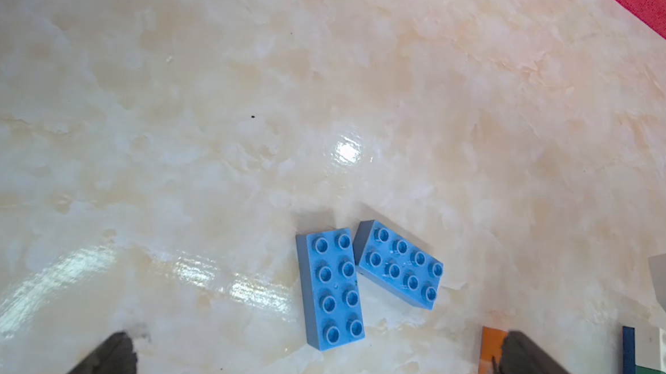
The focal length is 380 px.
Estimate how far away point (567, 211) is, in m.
0.370
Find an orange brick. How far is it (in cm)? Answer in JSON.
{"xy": [484, 361], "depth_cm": 28.8}
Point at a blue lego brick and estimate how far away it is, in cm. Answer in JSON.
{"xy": [333, 321], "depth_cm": 23.2}
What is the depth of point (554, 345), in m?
0.322
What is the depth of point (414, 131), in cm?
31.8
